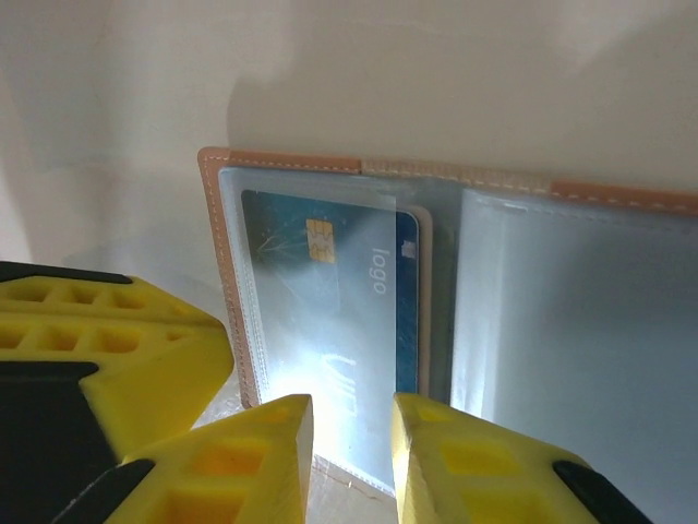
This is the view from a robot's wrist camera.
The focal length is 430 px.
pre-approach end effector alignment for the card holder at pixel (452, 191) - Right by 2.1 cm; up by 4.5 cm
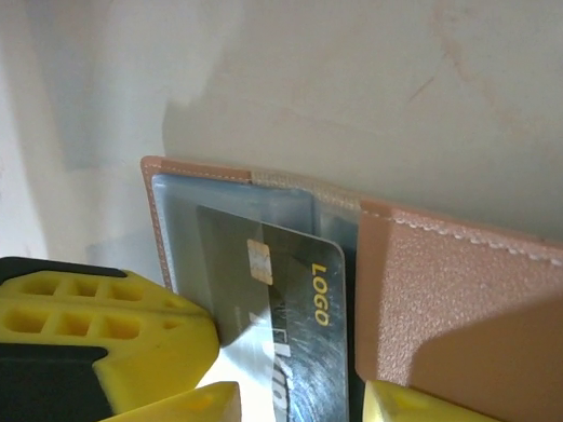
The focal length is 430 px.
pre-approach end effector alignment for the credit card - Left by 0.7 cm; up by 1.8 cm
